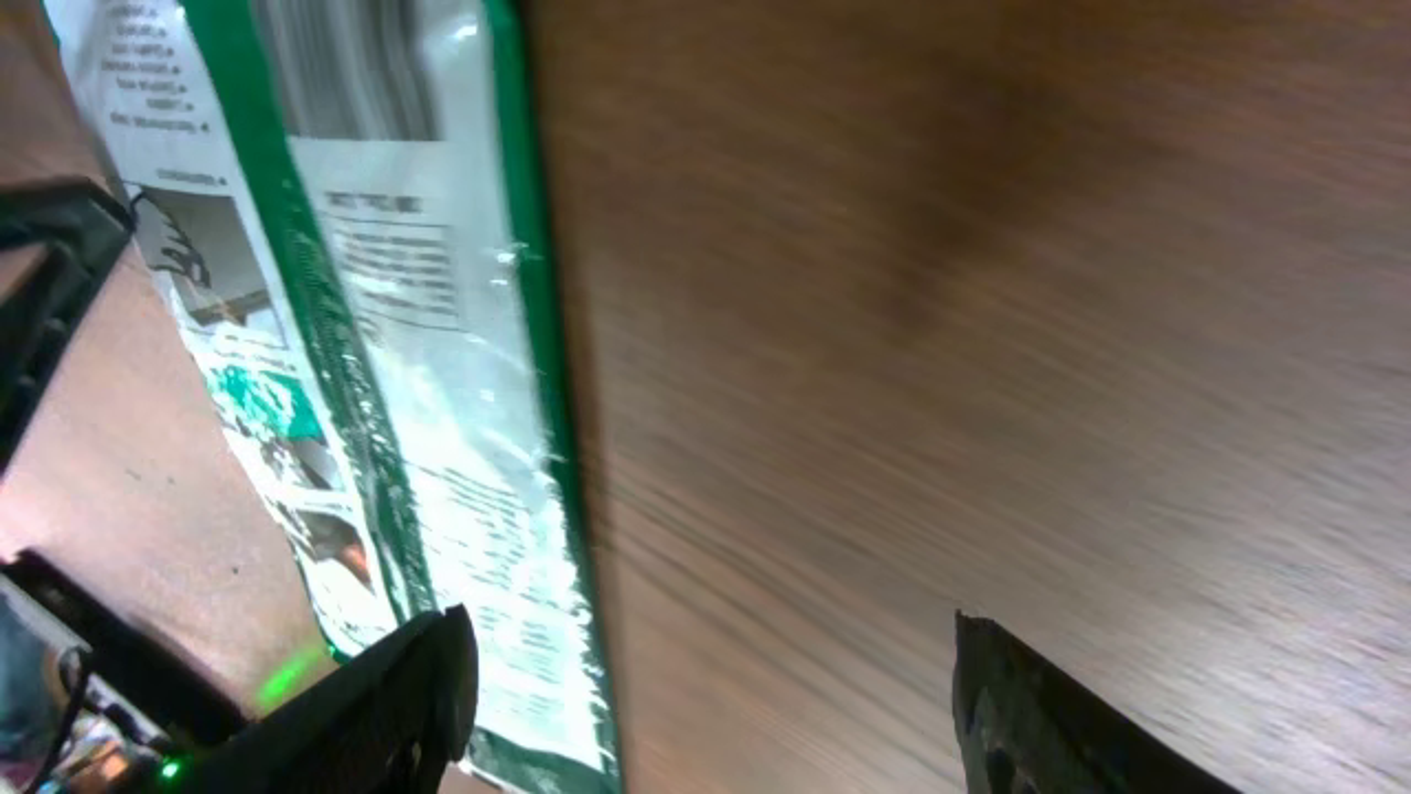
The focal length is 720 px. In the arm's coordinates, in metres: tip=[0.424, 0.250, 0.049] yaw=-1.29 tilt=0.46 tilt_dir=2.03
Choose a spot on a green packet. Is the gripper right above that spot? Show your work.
Green packet: pixel (311, 124)
Going straight down, the gripper lands at: (824, 456)
Gap right in the picture ≈ -0.117 m
Gap up in the picture ≈ 0.053 m
Picture right, in the arm's axes = (cos(yaw), sin(yaw)) = (cos(-1.29), sin(-1.29)) = (0.277, -0.961)
Picture up, in the arm's axes = (-sin(yaw), cos(yaw)) = (0.961, 0.277)
Move = gap right × picture right + gap up × picture up = -0.117 × (0.277, -0.961) + 0.053 × (0.961, 0.277) = (0.019, 0.127) m
Goal = tip + move = (0.424, 0.250) + (0.019, 0.127) = (0.443, 0.377) m
Length of the move = √(0.019² + 0.127²) = 0.128 m
Lined up (within 0.02 m)? 0.128 ≥ 0.02, so no
